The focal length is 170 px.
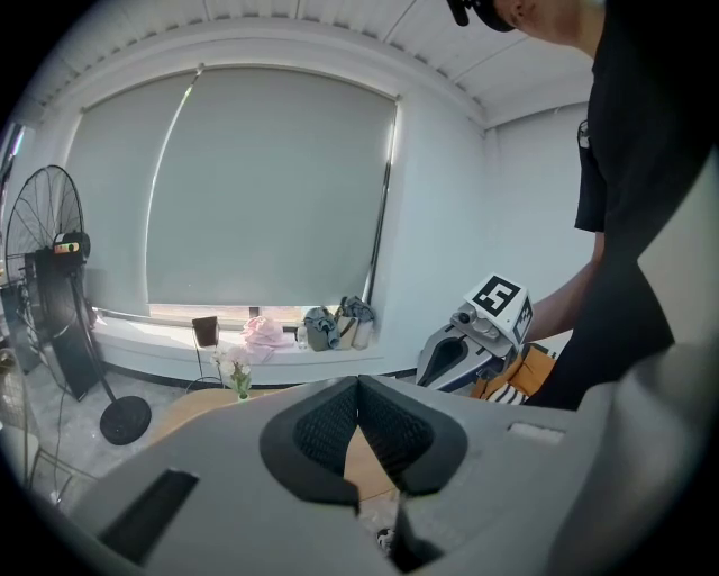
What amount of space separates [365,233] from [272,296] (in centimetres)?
88.8

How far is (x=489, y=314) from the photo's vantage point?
19.2 centimetres

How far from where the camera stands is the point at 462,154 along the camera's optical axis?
1215 mm

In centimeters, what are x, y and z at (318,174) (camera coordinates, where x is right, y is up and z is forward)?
(-30.3, 84.1, 110.7)

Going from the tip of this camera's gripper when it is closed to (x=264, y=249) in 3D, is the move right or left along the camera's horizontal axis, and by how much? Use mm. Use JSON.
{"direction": "left", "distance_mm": 683}

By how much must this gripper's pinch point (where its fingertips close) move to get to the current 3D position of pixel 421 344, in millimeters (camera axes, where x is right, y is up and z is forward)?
(578, -478, 1387)

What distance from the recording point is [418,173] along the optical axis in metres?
1.109

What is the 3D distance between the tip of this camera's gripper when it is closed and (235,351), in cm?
53.4

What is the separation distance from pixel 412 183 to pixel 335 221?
2.124 ft

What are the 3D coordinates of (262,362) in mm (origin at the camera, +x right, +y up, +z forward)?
(-652, -502, 1000)

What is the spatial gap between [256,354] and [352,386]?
1176 mm

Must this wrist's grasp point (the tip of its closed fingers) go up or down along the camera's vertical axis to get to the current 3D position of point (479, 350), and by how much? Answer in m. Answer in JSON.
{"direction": "down", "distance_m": 0.031}

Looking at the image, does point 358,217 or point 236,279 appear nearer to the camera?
point 236,279

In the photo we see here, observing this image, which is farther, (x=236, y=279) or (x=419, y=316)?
(x=419, y=316)

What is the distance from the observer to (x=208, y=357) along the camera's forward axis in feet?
2.854

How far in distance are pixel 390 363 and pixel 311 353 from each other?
70.6cm

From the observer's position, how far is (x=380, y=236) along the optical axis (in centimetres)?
138.7

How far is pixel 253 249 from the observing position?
42.34 inches

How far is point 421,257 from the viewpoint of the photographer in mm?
1270

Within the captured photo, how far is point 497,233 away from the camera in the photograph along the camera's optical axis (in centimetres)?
135.8

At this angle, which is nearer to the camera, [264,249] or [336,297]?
[264,249]

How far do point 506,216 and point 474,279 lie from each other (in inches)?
27.75

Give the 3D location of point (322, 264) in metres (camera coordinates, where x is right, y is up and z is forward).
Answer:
(-0.282, 0.181, 1.292)

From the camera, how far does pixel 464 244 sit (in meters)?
1.411

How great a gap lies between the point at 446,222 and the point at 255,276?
1.567 metres
